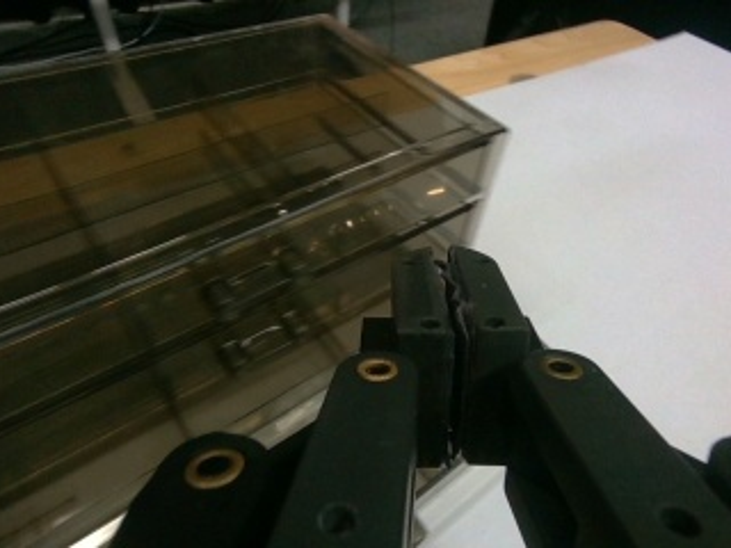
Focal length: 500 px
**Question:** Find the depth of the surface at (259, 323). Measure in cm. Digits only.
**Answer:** 18.5

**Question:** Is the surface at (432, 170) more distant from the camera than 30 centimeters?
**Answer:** No.

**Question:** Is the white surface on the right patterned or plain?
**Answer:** It looks plain white, with no printed pattern on it.

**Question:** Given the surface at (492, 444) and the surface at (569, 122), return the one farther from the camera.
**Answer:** surface at (569, 122)

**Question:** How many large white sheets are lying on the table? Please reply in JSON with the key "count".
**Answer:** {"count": 1}

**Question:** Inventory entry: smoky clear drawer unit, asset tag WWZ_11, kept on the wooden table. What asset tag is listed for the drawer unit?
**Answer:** The asset tag listed for the drawer unit is WWZ_11.

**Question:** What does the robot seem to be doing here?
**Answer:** The gripper seems to be positioned near a clear drawer unit, perhaps to open or close a drawer.

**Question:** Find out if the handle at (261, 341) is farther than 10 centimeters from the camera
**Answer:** Yes.

